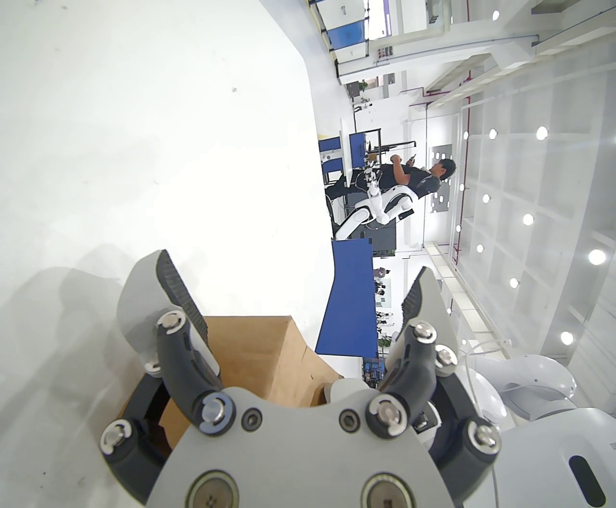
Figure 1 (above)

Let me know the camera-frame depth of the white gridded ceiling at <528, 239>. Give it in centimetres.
Its depth is about 435 centimetres.
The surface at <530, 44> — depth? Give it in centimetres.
322 centimetres or so.
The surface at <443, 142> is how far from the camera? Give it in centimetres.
About 589 centimetres from the camera.
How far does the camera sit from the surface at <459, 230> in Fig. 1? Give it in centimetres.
Approximately 629 centimetres.
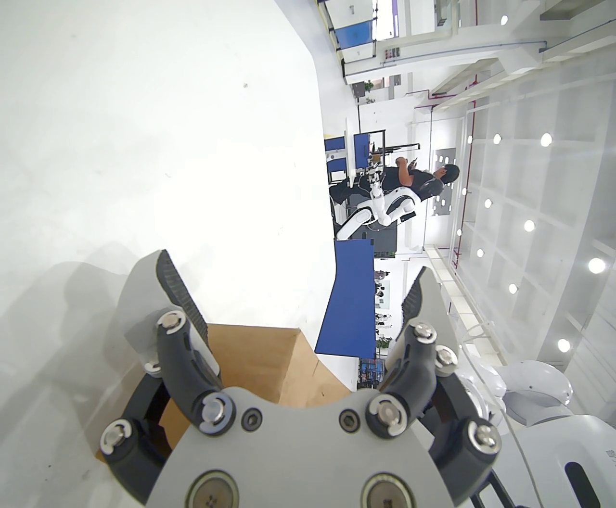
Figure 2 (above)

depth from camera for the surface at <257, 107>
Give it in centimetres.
It's about 26 centimetres away.
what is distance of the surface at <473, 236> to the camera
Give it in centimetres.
Around 602 centimetres.
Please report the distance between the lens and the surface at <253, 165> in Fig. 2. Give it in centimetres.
Maybe 25 centimetres.
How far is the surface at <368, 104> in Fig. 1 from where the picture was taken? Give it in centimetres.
The depth is 589 centimetres.
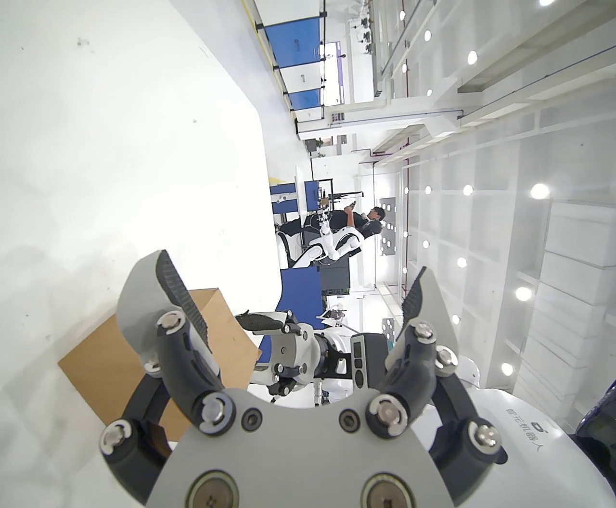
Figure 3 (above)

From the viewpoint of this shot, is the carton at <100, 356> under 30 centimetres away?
Yep.
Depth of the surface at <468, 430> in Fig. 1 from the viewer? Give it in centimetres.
About 6 centimetres.
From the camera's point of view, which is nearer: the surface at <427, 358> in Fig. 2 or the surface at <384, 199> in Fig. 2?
Pretty sure it's the surface at <427, 358> in Fig. 2.
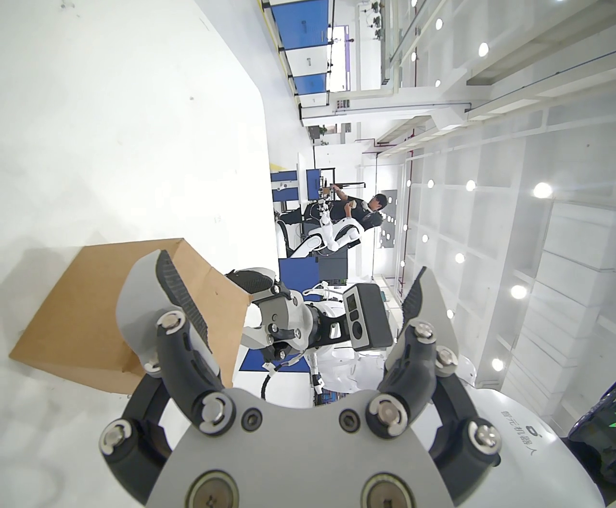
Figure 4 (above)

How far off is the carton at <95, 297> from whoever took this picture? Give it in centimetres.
13 centimetres or so.
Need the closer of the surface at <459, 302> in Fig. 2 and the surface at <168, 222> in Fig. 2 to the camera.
The nearer one is the surface at <168, 222> in Fig. 2.
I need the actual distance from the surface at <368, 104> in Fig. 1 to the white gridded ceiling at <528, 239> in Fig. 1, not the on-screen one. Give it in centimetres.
Roughly 487 centimetres in a straight line.
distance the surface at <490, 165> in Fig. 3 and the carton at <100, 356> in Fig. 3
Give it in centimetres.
I'd say 559 centimetres.
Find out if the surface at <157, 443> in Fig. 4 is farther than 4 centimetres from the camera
Yep.
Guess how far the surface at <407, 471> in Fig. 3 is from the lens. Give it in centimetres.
Maybe 5 centimetres.
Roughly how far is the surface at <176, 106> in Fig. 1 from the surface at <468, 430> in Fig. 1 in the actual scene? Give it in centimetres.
Close to 23 centimetres.
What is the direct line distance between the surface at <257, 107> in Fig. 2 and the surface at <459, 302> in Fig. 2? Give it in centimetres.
Close to 764 centimetres.
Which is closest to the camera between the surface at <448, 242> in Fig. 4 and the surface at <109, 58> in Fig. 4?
The nearer one is the surface at <109, 58> in Fig. 4.
